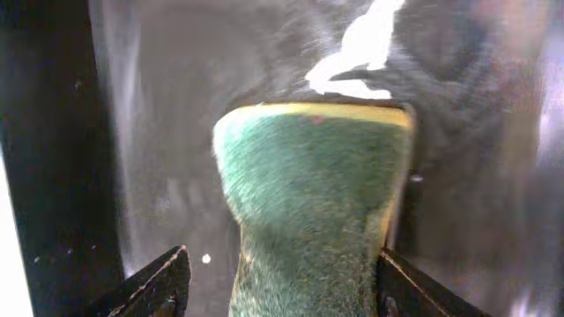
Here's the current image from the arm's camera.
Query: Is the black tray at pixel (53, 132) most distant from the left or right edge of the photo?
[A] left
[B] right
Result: B
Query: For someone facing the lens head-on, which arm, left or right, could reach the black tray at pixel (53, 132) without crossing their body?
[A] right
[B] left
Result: A
